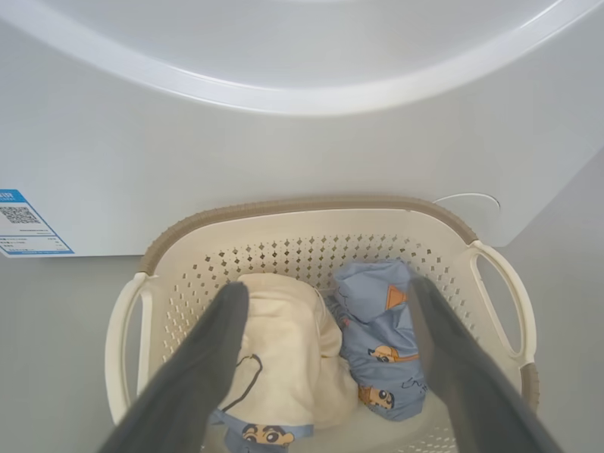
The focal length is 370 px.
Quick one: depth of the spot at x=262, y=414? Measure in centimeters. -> It's about 27.0 centimeters away.
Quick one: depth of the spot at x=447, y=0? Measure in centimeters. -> It's about 23.6 centimeters away.
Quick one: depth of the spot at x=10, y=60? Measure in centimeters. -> It's about 23.9 centimeters away.
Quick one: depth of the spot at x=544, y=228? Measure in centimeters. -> It's about 52.4 centimeters away.
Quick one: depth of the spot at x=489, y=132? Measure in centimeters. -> It's about 30.0 centimeters away.
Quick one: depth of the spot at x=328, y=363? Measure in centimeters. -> It's about 33.4 centimeters away.
